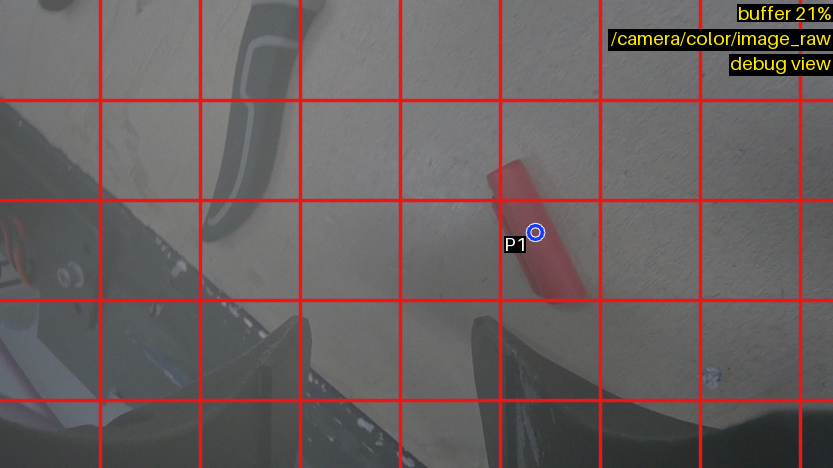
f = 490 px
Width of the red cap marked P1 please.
1.3 cm

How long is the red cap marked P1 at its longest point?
4.2 cm

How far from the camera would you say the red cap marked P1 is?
13.4 cm

